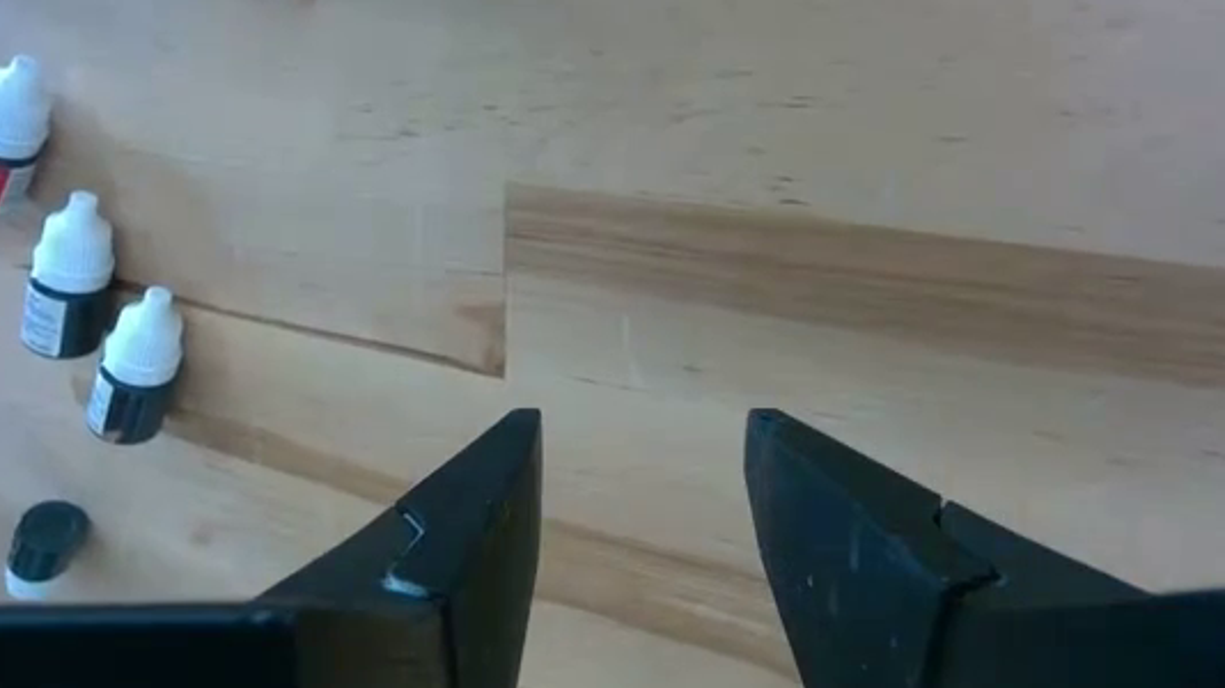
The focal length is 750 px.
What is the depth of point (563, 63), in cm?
13.7
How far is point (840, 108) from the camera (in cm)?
12.1
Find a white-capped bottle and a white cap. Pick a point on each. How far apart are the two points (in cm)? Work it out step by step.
White-capped bottle: at (129, 386), depth ≈ 19.4 cm
White cap: at (145, 340), depth ≈ 19.1 cm
Gap across the image ≈ 1.3 cm
Depth gap = 19.4 − 19.1 = 0.3 cm
Distance = √(gap across the image² + depth gap²) = √(1.3² + 0.3²) = 1.3 cm
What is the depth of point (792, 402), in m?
0.140
